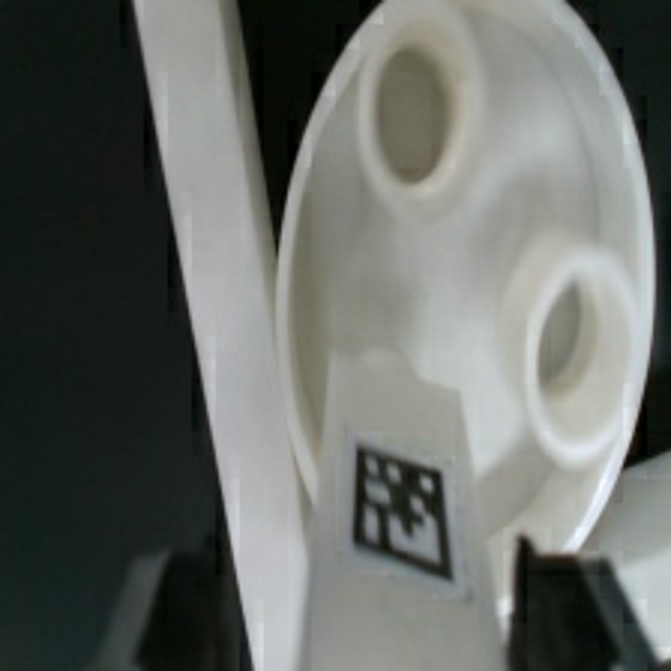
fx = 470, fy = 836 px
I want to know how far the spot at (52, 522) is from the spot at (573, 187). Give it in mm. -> 184 mm
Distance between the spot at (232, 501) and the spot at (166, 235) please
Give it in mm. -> 56 mm
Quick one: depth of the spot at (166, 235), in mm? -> 154 mm
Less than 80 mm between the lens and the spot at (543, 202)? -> No
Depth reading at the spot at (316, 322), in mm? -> 147 mm
